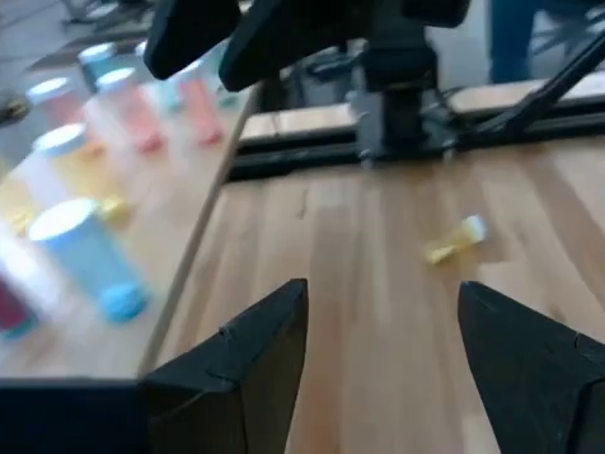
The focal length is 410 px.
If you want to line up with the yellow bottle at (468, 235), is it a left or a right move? right
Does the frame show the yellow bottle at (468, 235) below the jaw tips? no
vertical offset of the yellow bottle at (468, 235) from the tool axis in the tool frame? down: 3.5 in
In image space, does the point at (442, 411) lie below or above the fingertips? below
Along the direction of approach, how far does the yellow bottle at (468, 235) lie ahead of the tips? 11.1 in
